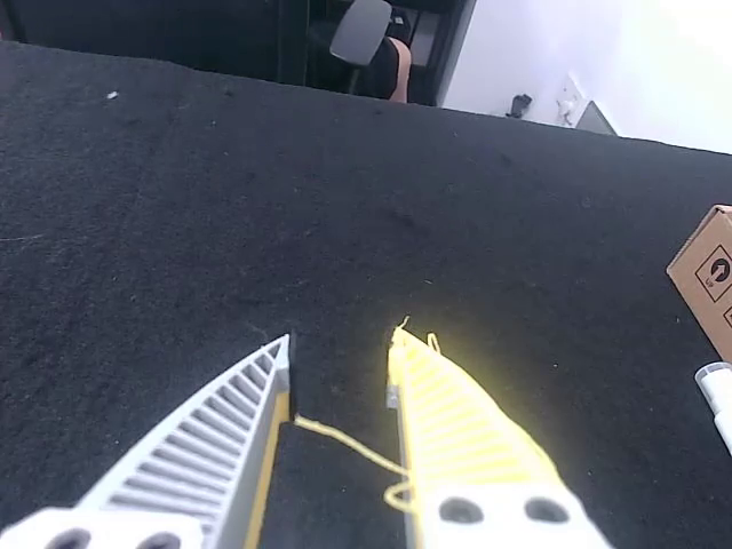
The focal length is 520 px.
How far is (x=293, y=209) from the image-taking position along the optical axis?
0.307 meters

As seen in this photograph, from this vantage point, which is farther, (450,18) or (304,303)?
(450,18)

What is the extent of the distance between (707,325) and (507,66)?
5.426ft

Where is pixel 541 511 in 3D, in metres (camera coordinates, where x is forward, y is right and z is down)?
(0.077, 0.028, 0.035)

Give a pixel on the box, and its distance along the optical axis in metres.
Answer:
(711, 287), 0.299 metres

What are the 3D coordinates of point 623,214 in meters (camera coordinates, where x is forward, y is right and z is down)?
(0.363, 0.188, -0.038)

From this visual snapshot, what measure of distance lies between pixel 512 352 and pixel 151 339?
17.2cm

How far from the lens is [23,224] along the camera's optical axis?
0.878ft

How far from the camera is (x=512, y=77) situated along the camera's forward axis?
176.9cm

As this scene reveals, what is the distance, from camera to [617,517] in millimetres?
210

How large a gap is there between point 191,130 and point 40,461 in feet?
0.739

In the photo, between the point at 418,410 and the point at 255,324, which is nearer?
the point at 418,410

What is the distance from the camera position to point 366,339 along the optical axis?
251 mm

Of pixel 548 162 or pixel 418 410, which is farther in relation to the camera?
pixel 548 162

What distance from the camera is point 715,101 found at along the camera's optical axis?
996mm

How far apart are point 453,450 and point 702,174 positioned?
17.19 inches

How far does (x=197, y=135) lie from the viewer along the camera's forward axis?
0.343 meters

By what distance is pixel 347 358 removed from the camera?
24.1 centimetres
